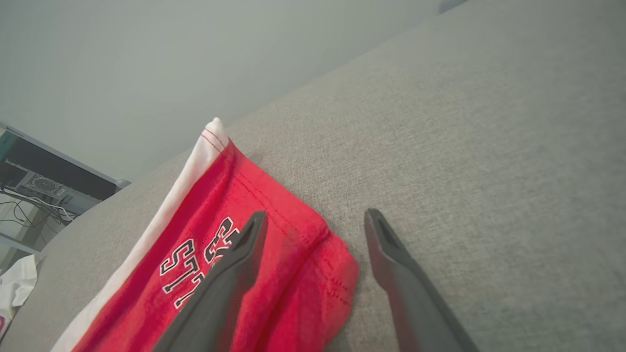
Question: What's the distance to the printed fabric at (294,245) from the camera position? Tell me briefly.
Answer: Looks like 117 mm.

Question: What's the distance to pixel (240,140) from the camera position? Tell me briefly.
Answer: Looks like 224 mm.

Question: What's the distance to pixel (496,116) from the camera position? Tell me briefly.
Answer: Looks like 111 mm.

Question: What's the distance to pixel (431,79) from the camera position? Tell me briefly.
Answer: Looks like 144 mm.

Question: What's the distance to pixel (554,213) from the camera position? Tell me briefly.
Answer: Looks like 83 mm.

